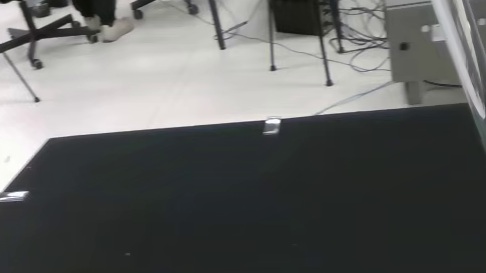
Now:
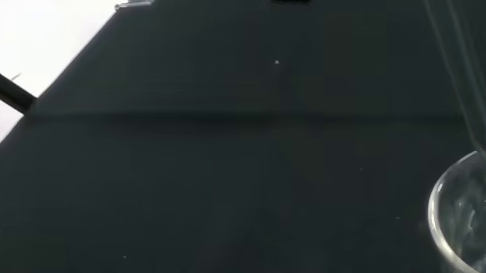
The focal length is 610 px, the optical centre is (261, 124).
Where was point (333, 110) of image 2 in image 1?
out of view
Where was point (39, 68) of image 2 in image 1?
out of view
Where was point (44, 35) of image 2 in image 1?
out of view
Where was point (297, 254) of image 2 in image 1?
out of view
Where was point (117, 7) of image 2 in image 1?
out of view
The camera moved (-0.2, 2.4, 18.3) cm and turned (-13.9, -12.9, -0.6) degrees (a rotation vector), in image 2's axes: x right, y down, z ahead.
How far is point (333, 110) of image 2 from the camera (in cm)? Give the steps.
Match in image 1: out of view, so can't triangulate
Depth by eye ≈ 42.8 cm
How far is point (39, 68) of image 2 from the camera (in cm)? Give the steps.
Match in image 1: out of view, so can't triangulate
Depth by eye ≈ 227.6 cm
